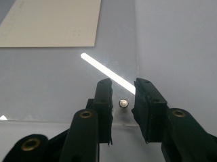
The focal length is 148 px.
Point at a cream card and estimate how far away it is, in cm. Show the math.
Position in the image: (51, 23)
Opposite edges: (0, 23), (97, 23)
Size in pixels = 97 - 0 = 97 px
True size ~ 13.1 cm
Distance = focal length * true size / size in pixels = 148 * 13.1 / 97 = 20.0 cm
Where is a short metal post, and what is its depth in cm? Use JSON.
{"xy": [123, 103], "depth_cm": 12.3}
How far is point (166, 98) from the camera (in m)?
0.130
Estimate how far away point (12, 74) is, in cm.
15.4
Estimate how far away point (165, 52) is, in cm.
15.6
